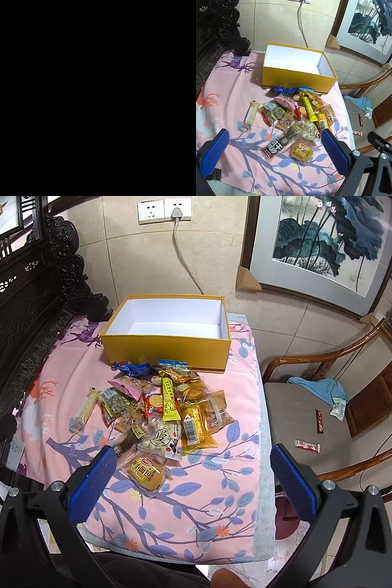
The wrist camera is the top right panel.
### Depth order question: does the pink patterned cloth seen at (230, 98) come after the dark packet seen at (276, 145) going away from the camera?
Yes.

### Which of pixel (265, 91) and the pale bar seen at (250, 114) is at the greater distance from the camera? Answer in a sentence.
Comparing how far pixel (265, 91) and the pale bar seen at (250, 114) are from the camera, the farther is pixel (265, 91).

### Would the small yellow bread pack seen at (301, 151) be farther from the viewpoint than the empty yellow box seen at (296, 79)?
No.

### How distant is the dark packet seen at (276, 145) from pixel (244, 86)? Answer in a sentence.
The distance from pixel (244, 86) to the dark packet seen at (276, 145) is 0.304 m.

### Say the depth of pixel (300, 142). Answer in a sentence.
Pixel (300, 142) sits 0.364 m from the camera.

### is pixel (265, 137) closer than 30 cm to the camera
No.

